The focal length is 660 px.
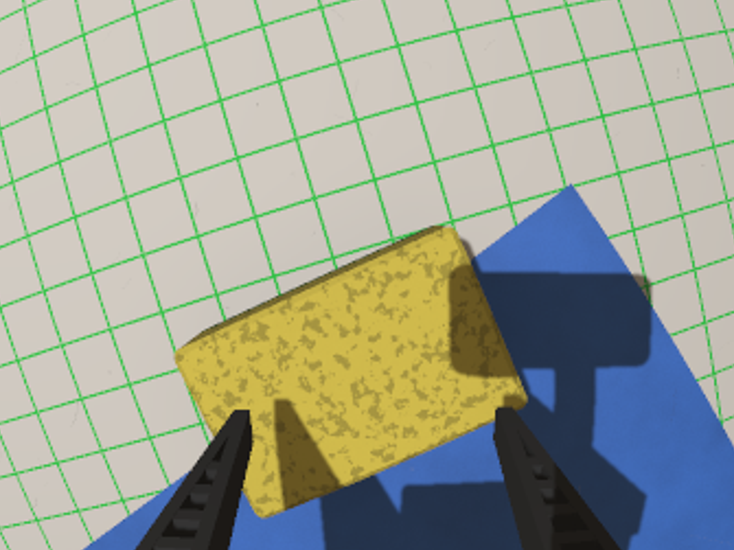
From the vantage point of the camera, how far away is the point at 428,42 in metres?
0.238

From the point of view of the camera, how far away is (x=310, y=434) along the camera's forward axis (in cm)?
21.1

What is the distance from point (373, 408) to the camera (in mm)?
211

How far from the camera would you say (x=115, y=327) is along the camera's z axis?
0.246 metres

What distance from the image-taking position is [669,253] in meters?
0.247

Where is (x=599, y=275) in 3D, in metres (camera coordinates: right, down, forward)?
(0.091, 0.000, 0.247)

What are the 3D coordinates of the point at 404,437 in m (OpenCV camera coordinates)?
(0.012, 0.054, 0.212)

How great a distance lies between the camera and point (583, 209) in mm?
245

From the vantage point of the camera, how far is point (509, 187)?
0.244 meters

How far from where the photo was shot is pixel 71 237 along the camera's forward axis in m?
0.243

